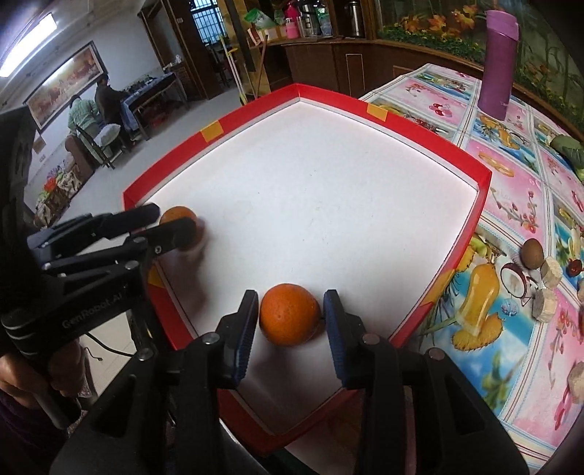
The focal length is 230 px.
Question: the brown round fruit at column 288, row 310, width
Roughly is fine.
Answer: 3cm

